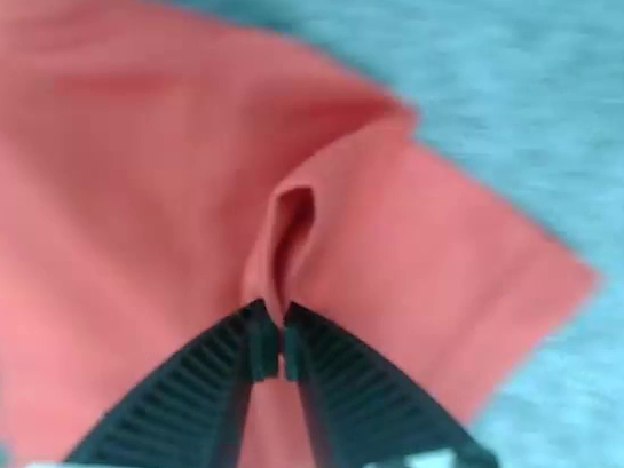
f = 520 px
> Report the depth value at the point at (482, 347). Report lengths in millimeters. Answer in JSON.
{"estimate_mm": 147}
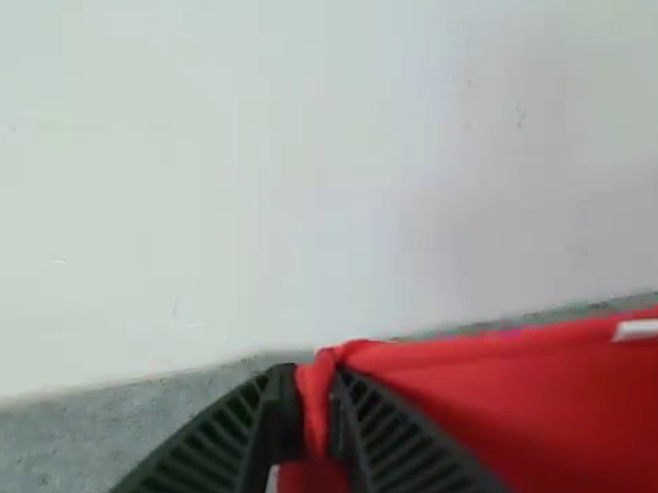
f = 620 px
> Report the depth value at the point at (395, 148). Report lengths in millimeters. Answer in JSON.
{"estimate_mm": 306}
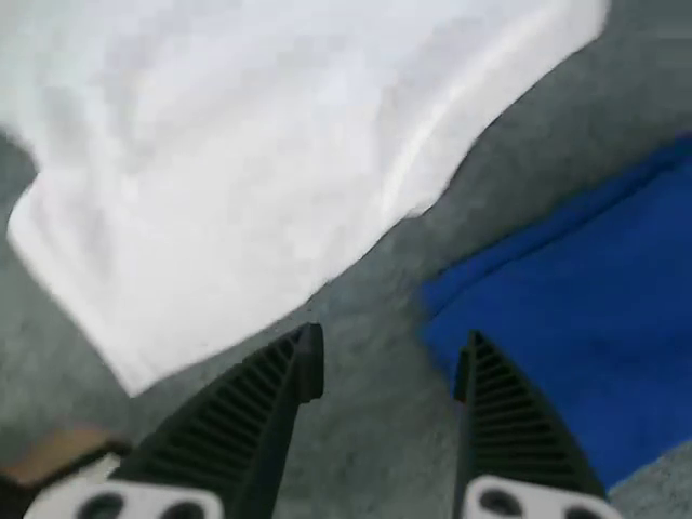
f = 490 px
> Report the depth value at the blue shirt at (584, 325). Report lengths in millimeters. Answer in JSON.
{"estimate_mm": 245}
